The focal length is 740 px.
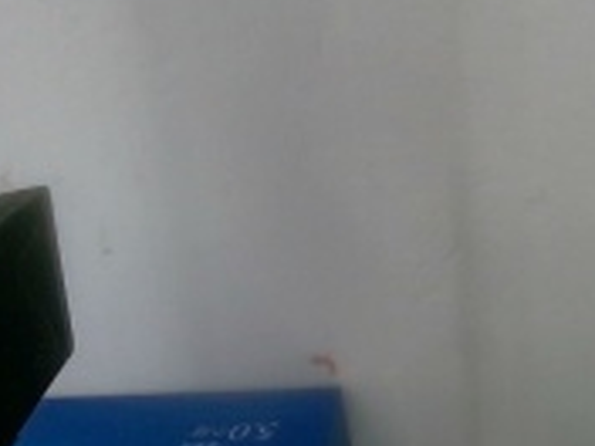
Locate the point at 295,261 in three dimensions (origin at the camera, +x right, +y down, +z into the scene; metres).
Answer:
(0.000, 0.014, 0.274)

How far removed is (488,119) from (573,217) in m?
0.046

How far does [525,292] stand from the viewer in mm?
261

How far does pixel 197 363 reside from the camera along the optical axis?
11.74 inches

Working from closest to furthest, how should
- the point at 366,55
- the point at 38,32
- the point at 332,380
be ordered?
the point at 366,55
the point at 38,32
the point at 332,380

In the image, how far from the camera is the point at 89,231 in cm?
28.7

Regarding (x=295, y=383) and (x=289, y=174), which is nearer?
(x=289, y=174)

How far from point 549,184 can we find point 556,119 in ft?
0.074

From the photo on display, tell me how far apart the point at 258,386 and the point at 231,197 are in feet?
0.260

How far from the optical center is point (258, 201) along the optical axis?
0.883ft

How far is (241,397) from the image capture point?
293mm

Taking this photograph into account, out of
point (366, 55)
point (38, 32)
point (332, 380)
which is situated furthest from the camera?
point (332, 380)

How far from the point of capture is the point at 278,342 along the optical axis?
0.945 feet

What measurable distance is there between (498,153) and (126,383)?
0.576 feet

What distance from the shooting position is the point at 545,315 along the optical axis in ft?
0.862

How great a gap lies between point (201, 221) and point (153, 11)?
7.7 centimetres

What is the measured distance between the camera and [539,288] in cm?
26.0

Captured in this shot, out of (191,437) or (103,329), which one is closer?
(191,437)

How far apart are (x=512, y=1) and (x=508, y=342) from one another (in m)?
0.123

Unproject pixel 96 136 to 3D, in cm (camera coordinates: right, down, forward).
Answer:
(-7.3, -3.2, 27.3)

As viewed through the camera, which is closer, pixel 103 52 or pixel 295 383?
pixel 103 52

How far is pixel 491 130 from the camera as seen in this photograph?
24.4 cm

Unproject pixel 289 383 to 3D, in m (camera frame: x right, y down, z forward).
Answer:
(-0.003, 0.063, 0.293)
